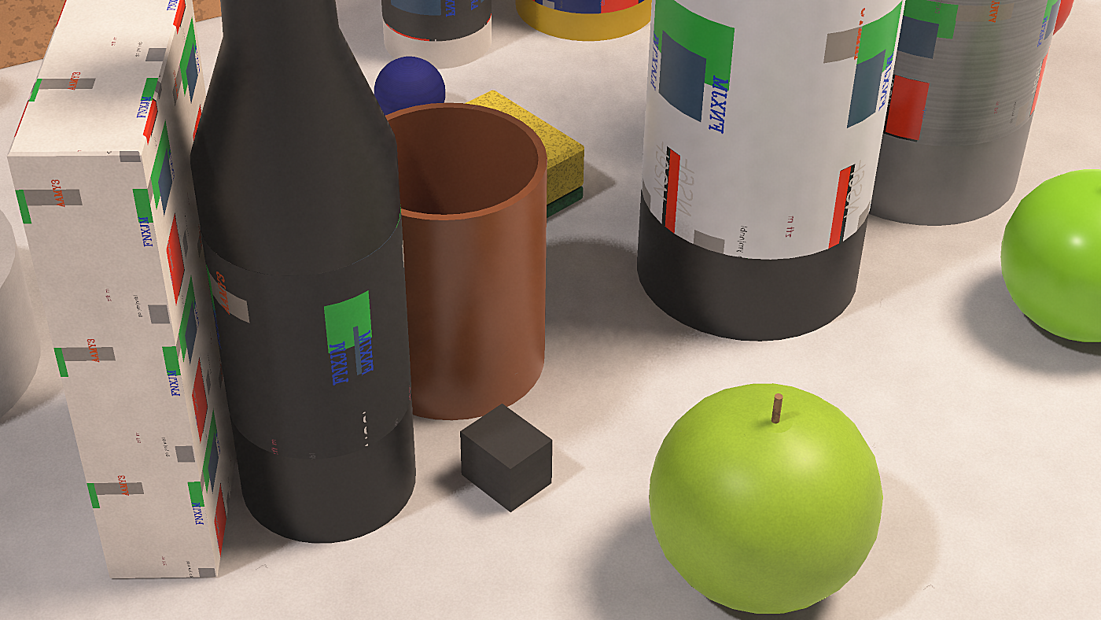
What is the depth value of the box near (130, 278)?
about 45.9 cm
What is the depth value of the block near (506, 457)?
about 55.6 cm
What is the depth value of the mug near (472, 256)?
about 55.2 cm
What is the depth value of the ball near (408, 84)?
about 71.6 cm
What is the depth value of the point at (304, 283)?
about 48.1 cm
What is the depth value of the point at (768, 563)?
about 49.4 cm
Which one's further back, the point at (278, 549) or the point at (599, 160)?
the point at (599, 160)
